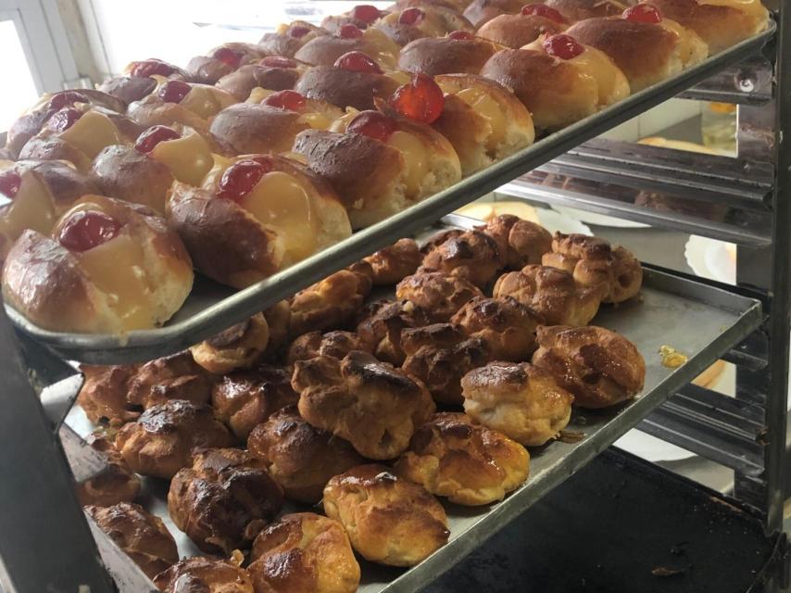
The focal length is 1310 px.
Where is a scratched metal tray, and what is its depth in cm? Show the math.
Pixel: (407, 222)
Endpoints: (62, 356), (773, 33)
Size in pixels = sqrt((773 - 62)**2 + (356 - 33)**2) = 781 px
Physical size ~ 40.3 cm
Depth = focal length * physical size / size in pixels = 1310 * 40.3 / 781 = 67.6 cm
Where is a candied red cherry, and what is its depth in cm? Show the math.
Pixel: (88, 230)
Endpoints: (57, 238), (119, 222)
Size in pixels = sqrt((119 - 57)**2 + (238 - 222)**2) = 64 px
Physical size ~ 3.2 cm
Depth = focal length * physical size / size in pixels = 1310 * 3.2 / 64 = 65.5 cm
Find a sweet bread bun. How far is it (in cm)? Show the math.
Pixel: (256, 218)
Endpoints: (172, 227), (345, 210)
Size in pixels = sqrt((345 - 172)**2 + (227 - 210)**2) = 174 px
Physical size ~ 9.1 cm
Depth = focal length * physical size / size in pixels = 1310 * 9.1 / 174 = 68.5 cm
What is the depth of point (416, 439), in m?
0.83
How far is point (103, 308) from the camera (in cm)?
61.8
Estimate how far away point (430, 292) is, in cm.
98.2
